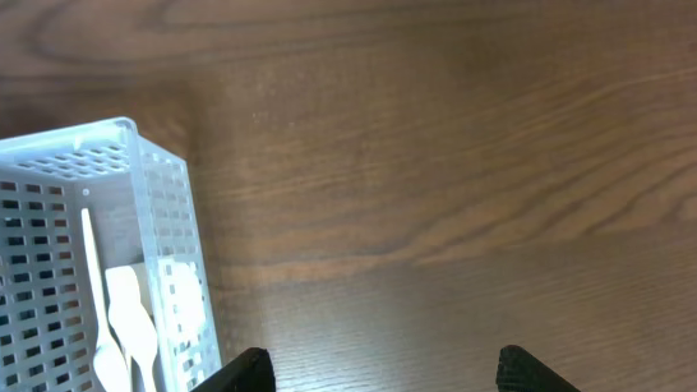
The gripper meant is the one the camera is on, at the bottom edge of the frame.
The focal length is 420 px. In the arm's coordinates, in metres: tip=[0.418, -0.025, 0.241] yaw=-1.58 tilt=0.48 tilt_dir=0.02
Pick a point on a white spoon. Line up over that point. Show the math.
White spoon: at (107, 361)
Spot straight below the gripper: (384, 285)
Offset right in the picture ≈ -0.228 m
Offset up in the picture ≈ -0.063 m
Picture right, in the arm's axes = (cos(yaw), sin(yaw)) = (cos(-1.58), sin(-1.58)) = (-0.009, -1.000)
Picture up, in the arm's axes = (-sin(yaw), cos(yaw)) = (1.000, -0.009)
Move = offset right * picture right + offset up * picture up = -0.228 * (-0.009, -1.000) + (-0.063) * (1.000, -0.009) = (-0.061, 0.229) m
Target = tip + move = (0.418, -0.025) + (-0.061, 0.229) = (0.357, 0.204) m
Length of the move = sqrt((-0.061)^2 + 0.229^2) = 0.237 m
Lined up before moving (within 0.02 m)? 0.237 >= 0.02, so no
